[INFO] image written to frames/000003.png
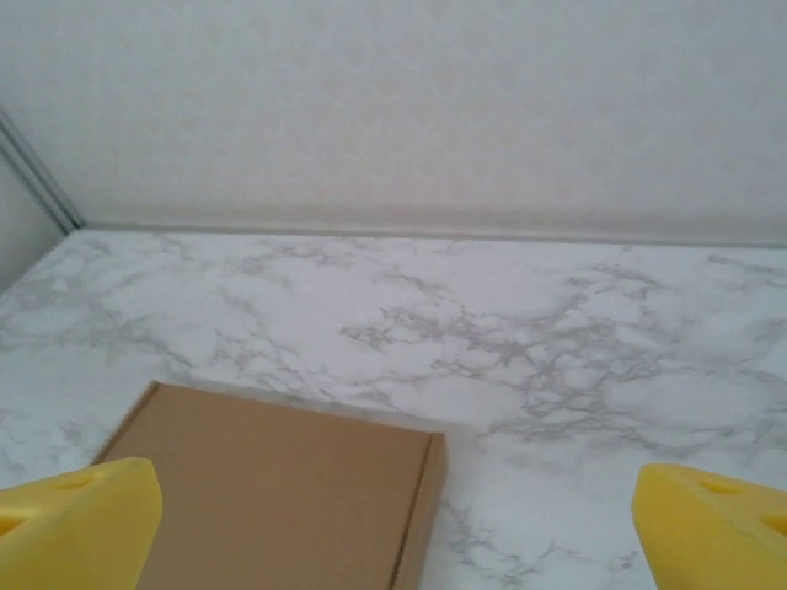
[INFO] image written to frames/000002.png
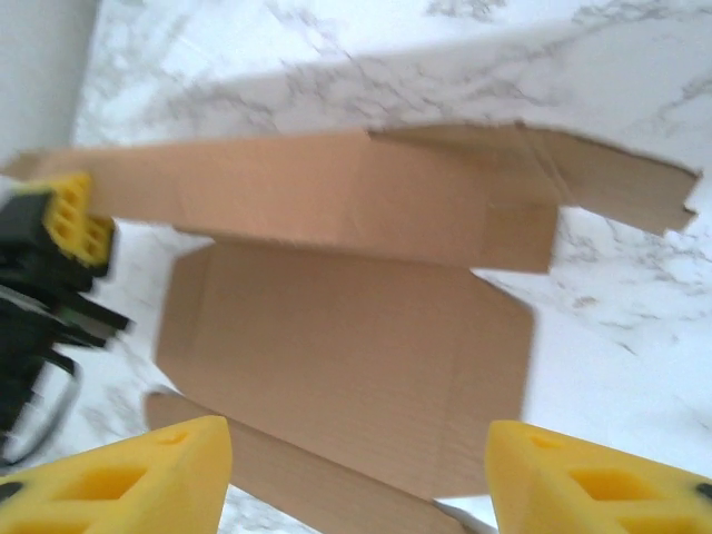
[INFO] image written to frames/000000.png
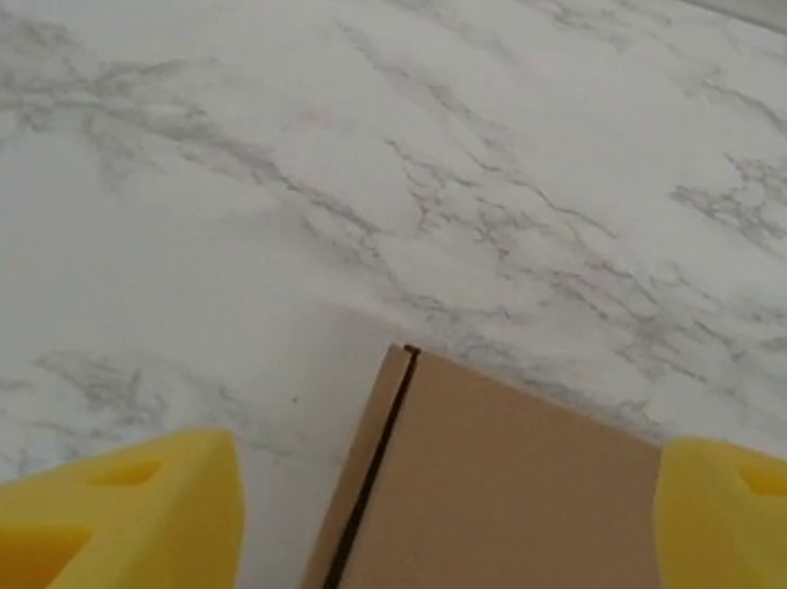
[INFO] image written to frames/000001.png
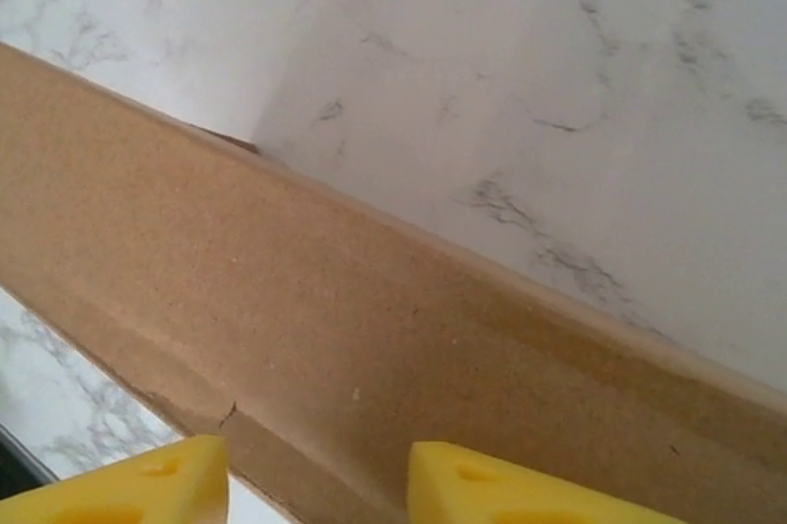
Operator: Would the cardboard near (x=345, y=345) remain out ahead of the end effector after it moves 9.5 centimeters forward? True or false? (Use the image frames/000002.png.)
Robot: True.
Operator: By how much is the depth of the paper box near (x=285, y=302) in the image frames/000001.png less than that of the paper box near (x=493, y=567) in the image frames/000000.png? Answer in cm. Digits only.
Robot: 20
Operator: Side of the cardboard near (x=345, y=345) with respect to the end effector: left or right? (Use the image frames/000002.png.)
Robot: left
